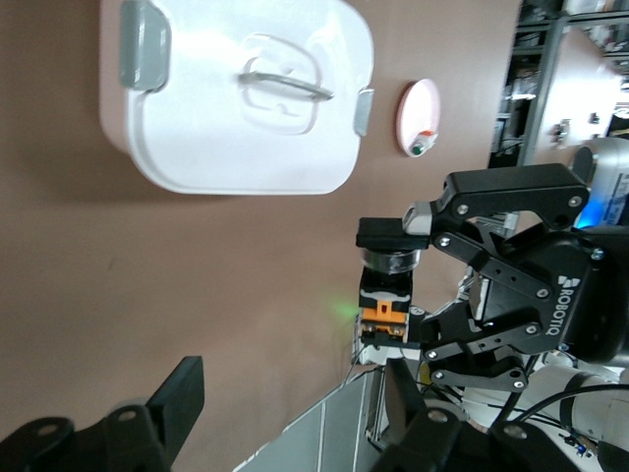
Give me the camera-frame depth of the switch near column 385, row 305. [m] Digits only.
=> 0.204
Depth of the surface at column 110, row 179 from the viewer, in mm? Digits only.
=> 457
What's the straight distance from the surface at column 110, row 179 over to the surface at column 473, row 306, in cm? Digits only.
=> 43.2
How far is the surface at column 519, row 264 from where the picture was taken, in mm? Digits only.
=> 183
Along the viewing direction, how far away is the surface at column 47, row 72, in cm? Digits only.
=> 38.7
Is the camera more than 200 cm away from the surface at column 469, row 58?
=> no
